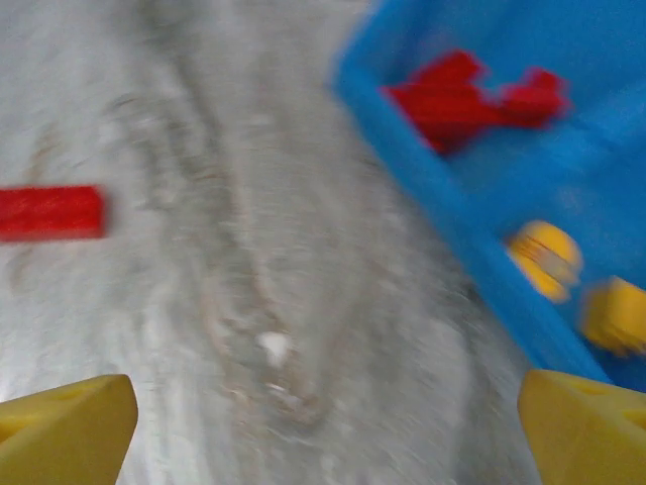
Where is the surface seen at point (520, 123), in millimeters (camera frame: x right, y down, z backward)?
(179, -109, -358)

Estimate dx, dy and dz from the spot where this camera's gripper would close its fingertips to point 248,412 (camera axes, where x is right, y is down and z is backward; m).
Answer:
(-0.048, 0.069, -0.148)

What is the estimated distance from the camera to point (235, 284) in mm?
268

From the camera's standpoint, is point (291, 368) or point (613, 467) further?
point (291, 368)

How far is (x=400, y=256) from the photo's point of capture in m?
0.298

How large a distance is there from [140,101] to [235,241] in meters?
0.139

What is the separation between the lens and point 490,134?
355 mm

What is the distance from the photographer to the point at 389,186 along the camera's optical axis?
0.319 m

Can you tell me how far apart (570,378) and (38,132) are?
13.53 inches

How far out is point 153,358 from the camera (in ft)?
0.796

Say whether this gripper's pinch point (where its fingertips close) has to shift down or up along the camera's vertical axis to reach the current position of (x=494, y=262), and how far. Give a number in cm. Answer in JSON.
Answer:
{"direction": "up", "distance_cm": 2.3}

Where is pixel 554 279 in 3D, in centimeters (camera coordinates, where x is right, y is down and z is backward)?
(16.1, 2.5, -27.4)

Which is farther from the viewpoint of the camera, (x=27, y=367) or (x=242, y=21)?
(x=242, y=21)

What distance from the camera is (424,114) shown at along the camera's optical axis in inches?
11.56

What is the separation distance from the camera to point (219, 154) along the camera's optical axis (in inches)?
11.88

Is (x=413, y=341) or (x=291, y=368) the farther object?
(x=413, y=341)

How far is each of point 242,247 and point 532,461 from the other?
0.802 feet

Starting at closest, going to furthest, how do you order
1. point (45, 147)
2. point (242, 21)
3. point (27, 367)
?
point (27, 367), point (45, 147), point (242, 21)

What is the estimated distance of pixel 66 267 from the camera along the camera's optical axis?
25.3 cm

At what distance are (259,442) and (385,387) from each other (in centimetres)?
8.7

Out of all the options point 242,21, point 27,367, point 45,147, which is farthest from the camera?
point 242,21

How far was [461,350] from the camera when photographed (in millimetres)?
281

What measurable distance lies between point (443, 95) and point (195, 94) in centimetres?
19.5

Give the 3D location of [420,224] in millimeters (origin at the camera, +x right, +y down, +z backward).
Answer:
(76, -14, -311)

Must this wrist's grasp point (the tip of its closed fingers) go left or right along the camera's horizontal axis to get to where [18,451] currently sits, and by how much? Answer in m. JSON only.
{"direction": "left", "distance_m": 0.049}

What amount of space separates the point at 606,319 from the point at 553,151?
0.145 m

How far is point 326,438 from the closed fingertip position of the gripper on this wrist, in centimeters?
17.4
